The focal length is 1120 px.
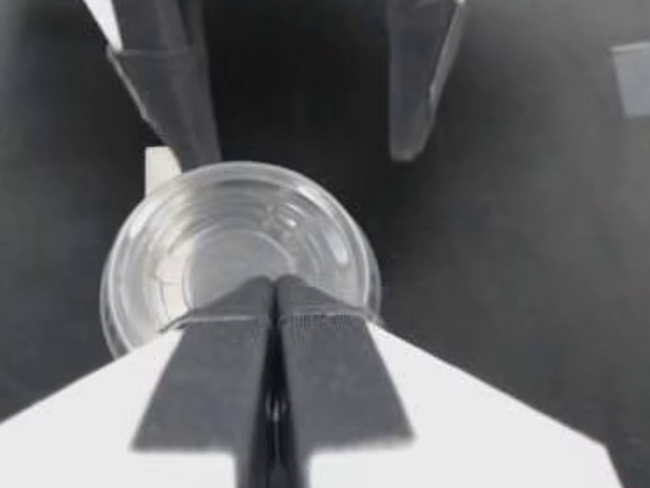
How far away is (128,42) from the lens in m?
0.16

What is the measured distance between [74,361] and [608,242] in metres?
0.11

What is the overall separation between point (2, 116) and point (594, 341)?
5.03 inches

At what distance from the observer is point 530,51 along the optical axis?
24.1cm

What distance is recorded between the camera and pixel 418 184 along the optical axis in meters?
0.23

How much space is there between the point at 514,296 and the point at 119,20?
97 millimetres

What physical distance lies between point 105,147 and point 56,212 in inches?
0.68

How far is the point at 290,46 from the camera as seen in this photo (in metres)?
0.24

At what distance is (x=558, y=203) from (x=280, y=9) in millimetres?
73

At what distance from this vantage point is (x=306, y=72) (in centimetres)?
23.7

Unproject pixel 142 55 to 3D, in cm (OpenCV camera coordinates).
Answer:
(-2.7, -2.8, 16.3)

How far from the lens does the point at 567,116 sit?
0.769 feet

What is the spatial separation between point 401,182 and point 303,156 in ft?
0.07

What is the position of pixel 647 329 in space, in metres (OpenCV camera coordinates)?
(0.061, 0.016, 0.215)

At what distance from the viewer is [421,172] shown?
0.747 feet

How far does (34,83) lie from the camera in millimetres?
234

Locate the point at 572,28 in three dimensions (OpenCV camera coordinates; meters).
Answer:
(0.053, -0.047, 0.244)

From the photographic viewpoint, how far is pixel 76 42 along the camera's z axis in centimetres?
23.9
